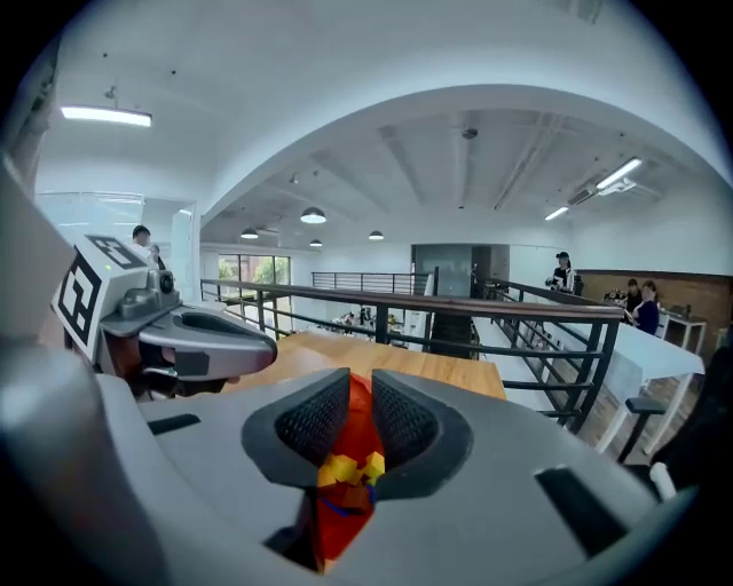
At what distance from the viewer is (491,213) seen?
5.009 metres

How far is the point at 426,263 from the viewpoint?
6.790m

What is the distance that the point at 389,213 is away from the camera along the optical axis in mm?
6556

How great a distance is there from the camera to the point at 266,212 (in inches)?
220.86

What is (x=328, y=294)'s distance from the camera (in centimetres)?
113.2

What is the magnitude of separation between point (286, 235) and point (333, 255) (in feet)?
8.216

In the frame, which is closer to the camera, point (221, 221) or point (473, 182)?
point (473, 182)

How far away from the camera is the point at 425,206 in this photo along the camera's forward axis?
5939 millimetres

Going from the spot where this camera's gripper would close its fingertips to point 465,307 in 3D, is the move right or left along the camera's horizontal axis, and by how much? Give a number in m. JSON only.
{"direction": "right", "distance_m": 0.494}

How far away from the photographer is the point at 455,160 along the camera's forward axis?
3185 mm

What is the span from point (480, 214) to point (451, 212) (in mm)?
1042

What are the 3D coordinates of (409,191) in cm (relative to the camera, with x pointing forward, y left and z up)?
(488.6, -146.0, 296.5)

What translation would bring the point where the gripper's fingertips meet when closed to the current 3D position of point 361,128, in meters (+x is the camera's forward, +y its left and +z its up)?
(0.887, 0.001, 1.201)

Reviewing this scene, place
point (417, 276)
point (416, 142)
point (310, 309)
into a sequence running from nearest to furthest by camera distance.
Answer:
point (416, 142), point (417, 276), point (310, 309)

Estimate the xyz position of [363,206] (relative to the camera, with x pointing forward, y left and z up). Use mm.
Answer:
(6039, -43, 2968)

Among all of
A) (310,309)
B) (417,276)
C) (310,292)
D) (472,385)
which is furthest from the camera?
(310,309)

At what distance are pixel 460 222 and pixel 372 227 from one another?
11.235 feet

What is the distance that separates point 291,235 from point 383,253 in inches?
146.82

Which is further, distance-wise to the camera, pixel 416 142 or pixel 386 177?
pixel 386 177

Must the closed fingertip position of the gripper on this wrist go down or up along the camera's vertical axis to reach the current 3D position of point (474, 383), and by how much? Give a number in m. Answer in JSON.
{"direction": "down", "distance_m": 0.288}

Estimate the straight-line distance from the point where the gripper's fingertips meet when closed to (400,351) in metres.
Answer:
0.743

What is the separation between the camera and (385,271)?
713.1cm

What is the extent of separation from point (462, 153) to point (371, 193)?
299.9 cm

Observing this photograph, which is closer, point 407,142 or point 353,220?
point 407,142

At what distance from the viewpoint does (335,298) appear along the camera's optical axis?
110.6 centimetres

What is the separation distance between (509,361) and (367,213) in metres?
6.734

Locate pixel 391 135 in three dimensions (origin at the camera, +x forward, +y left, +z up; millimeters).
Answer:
(2622, -540, 2855)
